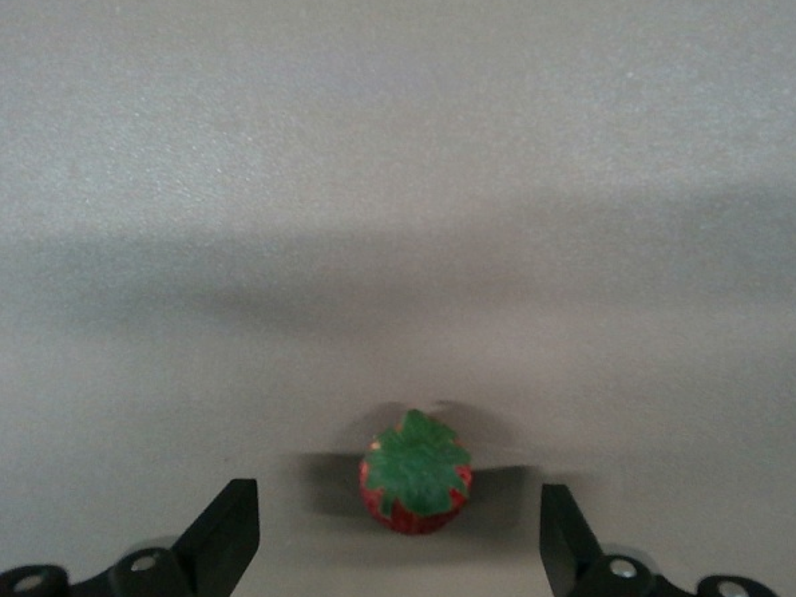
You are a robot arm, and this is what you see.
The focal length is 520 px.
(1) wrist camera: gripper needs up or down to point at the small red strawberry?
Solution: up
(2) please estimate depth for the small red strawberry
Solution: 13 cm
